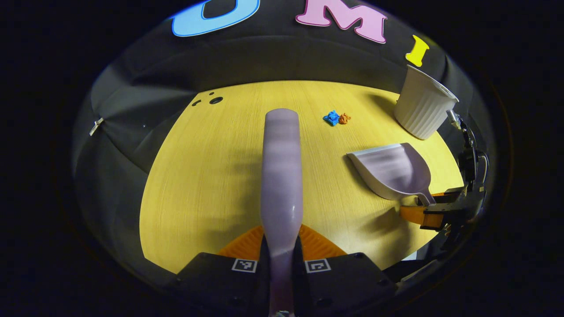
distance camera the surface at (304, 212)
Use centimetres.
It's about 21.7 cm away.
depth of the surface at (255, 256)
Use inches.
Approximately 3.1 in.
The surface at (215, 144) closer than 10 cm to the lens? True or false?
false
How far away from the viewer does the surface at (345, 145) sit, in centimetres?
It's 29.9 cm away.
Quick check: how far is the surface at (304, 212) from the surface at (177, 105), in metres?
roughly 0.658 m
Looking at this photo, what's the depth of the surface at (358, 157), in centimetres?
About 26.6 cm.
